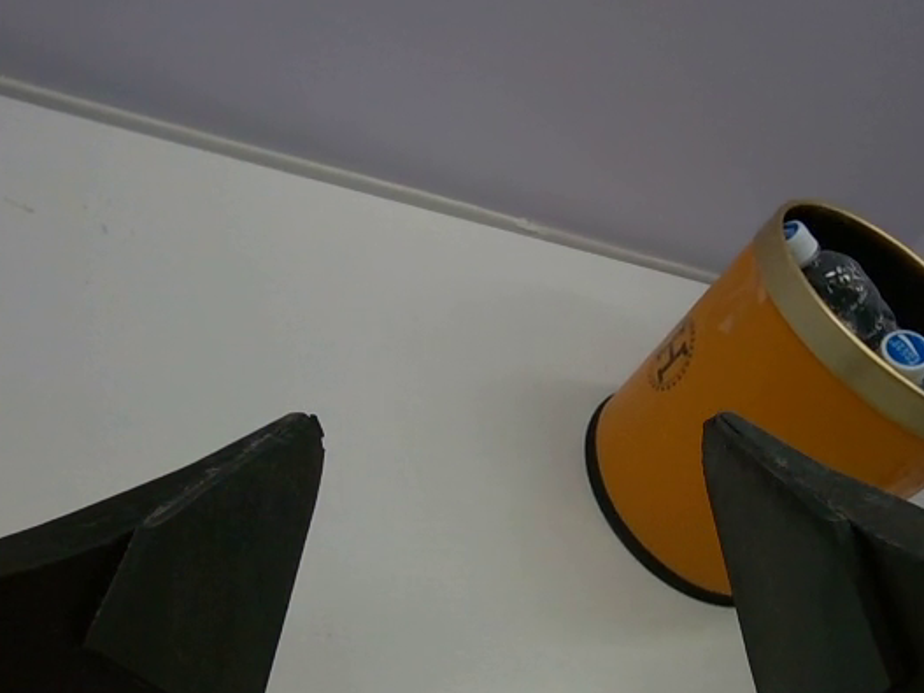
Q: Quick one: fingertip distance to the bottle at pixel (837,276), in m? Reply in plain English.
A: Right now, the bottle at pixel (837,276) is 0.39 meters from the gripper tips.
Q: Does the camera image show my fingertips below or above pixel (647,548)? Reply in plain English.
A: The fingertips appear above pixel (647,548) in the camera image.
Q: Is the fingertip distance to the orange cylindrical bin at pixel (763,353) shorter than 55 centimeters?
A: Yes.
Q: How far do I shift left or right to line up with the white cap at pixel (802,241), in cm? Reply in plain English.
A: The lateral shift required before the jaws line up with the white cap at pixel (802,241) is 19 centimeters to the right.
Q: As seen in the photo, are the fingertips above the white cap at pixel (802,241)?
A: No.
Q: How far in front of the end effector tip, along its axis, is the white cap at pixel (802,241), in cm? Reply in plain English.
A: Along the tool axis, the white cap at pixel (802,241) sits beyond the tool tip by 27 centimeters.
